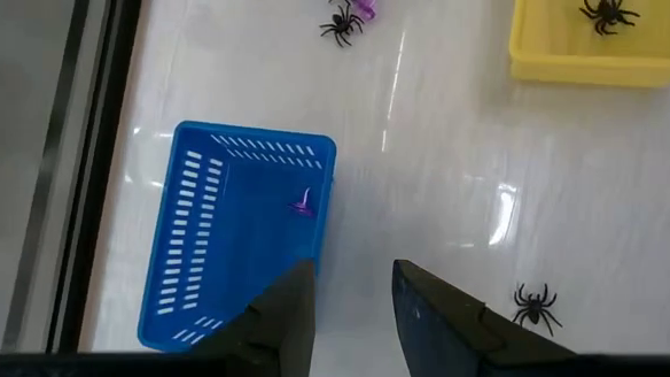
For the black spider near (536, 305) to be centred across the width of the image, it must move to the left.
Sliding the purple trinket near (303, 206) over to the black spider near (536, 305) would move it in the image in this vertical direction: down.
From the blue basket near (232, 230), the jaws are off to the right as seen in the photo.
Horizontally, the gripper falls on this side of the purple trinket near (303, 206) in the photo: right
